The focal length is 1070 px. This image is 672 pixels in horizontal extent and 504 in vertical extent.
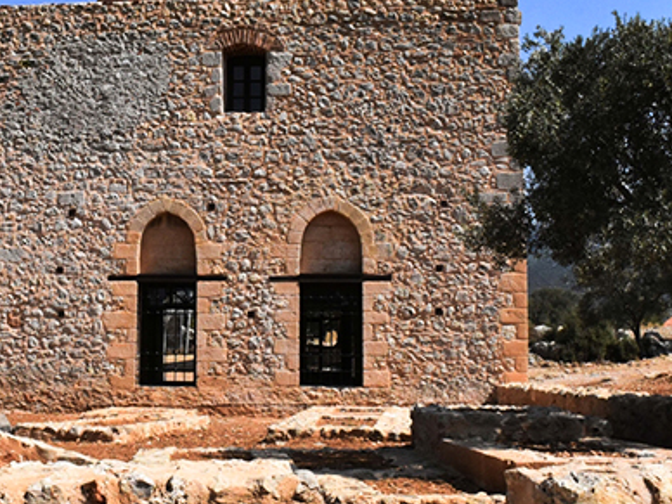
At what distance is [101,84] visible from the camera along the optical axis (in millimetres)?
15649

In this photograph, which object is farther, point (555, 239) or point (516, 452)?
point (555, 239)

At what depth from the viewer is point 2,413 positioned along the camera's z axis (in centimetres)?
1530

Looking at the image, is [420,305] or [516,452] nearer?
[516,452]

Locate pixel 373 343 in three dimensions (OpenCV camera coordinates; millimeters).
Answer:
(514, 1299, 15521)

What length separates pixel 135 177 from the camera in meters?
15.6

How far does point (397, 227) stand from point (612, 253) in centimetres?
571

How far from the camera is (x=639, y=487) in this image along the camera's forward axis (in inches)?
195

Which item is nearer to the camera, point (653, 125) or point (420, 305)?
point (653, 125)

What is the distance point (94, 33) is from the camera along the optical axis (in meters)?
15.7

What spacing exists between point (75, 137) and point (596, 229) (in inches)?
331

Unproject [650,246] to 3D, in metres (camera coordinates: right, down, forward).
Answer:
(2.71, -0.06, 9.65)

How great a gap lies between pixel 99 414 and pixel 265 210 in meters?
3.79

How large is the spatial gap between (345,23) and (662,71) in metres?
6.84

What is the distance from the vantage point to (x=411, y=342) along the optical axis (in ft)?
51.1

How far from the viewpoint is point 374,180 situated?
15.6 metres

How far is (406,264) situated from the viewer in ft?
51.1

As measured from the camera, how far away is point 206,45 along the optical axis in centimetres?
1568

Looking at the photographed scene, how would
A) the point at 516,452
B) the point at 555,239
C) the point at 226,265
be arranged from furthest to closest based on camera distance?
the point at 226,265
the point at 555,239
the point at 516,452

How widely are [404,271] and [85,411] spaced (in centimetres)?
500

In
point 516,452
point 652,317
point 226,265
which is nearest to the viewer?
point 516,452

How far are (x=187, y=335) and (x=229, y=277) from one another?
1172 millimetres

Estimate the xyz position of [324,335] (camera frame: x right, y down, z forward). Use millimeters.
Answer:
(-177, 1198, 15679)
